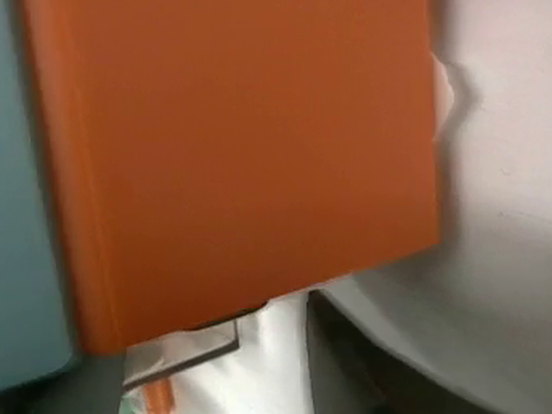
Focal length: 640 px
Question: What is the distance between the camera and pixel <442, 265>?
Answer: 5.3 in.

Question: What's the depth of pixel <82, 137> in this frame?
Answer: 3.3 in.

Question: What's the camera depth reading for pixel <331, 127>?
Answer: 4.2 in.

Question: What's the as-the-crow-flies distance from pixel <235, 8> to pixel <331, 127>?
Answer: 1.0 in.

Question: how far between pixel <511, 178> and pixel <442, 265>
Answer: 1.0 in.

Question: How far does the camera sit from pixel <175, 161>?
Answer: 3.6 in.

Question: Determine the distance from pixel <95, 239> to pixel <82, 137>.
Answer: 0.6 in.

